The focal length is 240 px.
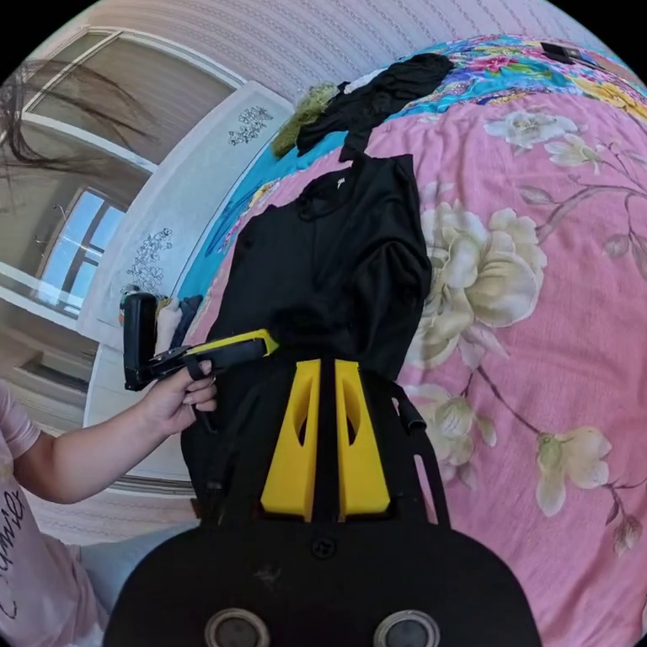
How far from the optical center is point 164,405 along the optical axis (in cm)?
23.9

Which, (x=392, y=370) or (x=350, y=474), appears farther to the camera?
(x=392, y=370)

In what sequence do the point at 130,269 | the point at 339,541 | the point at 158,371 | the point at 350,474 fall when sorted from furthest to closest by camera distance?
1. the point at 130,269
2. the point at 158,371
3. the point at 350,474
4. the point at 339,541

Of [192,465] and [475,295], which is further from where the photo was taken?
[192,465]

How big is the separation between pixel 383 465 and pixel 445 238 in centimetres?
25.5

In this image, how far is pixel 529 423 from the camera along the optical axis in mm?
113

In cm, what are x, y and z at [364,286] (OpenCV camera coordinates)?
(4.2, -3.9, 24.2)

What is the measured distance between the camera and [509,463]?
11.0 centimetres

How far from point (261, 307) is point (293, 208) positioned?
10.02 inches

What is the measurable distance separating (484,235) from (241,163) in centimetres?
169.4

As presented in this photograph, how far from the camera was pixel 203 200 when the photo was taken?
1.279m

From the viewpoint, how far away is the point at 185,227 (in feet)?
4.066

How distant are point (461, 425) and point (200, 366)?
263 millimetres

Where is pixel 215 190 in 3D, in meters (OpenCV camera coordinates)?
(-0.676, -0.865, 1.313)

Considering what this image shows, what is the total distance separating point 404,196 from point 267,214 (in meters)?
0.387

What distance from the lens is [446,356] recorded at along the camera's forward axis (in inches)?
7.31

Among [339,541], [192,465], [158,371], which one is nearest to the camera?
[339,541]

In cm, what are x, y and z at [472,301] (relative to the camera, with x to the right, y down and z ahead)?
(13.5, -2.5, 19.2)

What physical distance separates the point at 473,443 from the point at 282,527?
159 mm

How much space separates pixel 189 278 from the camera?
1.218 meters

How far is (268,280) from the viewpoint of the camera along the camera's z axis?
464 millimetres

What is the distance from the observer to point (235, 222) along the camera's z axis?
1059mm

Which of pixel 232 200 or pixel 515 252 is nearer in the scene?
pixel 515 252
